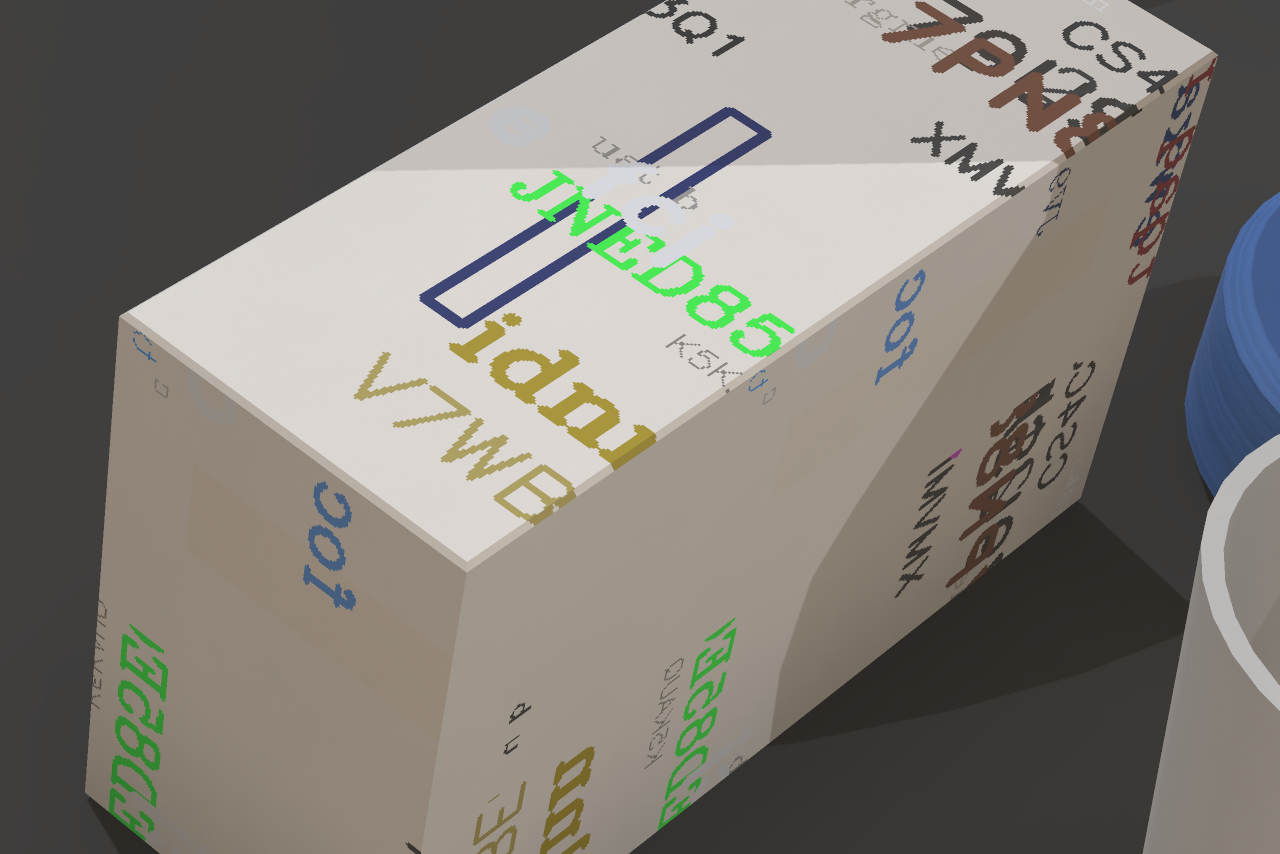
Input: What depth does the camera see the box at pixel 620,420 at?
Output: The box at pixel 620,420 appears at a camera distance of 50.3 cm.
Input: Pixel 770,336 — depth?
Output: The depth of pixel 770,336 is 52.0 cm.
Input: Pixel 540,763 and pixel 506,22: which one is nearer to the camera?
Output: Looking at pixel 540,763 and pixel 506,22, the camera sits closer to pixel 540,763.
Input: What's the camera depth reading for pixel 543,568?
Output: Pixel 543,568 sits 49.6 cm from the camera.
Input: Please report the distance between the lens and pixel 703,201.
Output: The camera is separated from pixel 703,201 by 53.9 cm.
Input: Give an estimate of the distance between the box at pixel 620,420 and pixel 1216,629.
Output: Going straight from the box at pixel 620,420 to pixel 1216,629 covers 8.3 cm.
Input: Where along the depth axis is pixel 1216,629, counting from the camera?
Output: The camera depth at pixel 1216,629 is 47.9 cm.
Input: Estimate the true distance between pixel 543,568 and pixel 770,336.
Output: From pixel 543,568 to pixel 770,336 it is 5.0 cm.
